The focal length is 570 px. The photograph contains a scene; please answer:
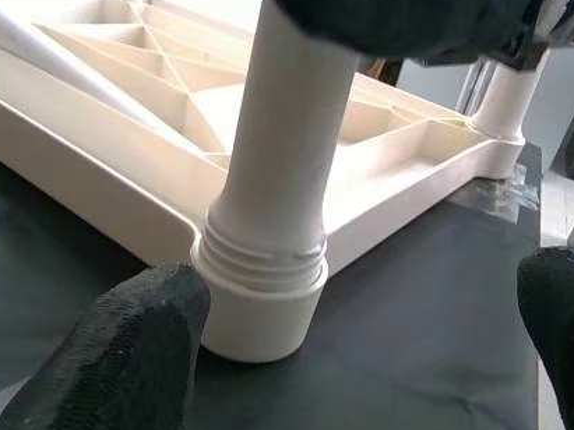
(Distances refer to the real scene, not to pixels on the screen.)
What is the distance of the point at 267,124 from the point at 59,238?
13.9cm

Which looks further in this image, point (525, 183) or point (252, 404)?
point (525, 183)

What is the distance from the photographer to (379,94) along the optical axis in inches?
20.26

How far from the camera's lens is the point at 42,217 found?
29.1cm

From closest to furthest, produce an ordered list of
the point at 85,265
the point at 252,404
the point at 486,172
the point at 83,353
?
the point at 83,353 < the point at 252,404 < the point at 85,265 < the point at 486,172

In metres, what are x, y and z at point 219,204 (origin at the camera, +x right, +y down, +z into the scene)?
(-0.025, -0.004, 0.216)

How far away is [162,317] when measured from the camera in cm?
8.1

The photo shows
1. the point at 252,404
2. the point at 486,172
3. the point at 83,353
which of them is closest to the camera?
the point at 83,353

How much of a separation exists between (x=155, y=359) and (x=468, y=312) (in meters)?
0.258

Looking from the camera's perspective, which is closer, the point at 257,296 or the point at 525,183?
the point at 257,296

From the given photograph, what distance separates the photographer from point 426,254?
35.6cm

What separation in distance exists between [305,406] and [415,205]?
0.193 metres

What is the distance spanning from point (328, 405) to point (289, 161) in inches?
3.84

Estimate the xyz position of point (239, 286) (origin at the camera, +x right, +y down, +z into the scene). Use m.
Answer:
(-0.017, 0.027, 0.215)

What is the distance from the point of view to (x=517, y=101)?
456mm

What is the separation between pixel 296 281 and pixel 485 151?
29.9cm

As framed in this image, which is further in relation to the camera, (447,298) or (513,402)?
(447,298)

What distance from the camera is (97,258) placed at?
0.270 m

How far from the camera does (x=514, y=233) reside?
0.410m

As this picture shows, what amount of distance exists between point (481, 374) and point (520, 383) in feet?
0.061

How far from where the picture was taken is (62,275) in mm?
255

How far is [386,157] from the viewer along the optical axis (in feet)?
1.456

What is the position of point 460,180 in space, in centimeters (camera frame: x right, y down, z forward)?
(13.7, -2.7, 44.4)
